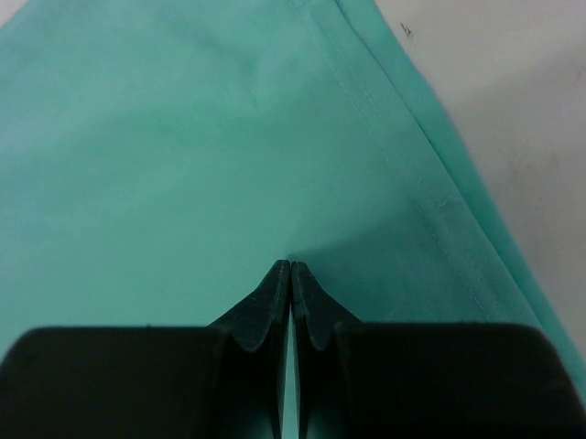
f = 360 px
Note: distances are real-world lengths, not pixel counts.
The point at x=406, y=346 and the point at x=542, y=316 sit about 12.9 cm from each other.
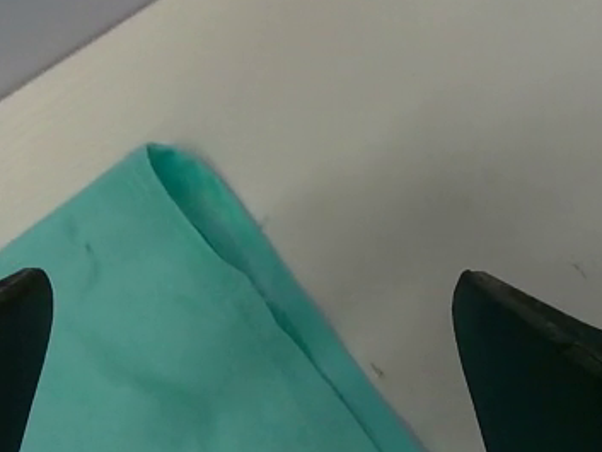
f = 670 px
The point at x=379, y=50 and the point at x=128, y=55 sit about 10.2 cm from each other.
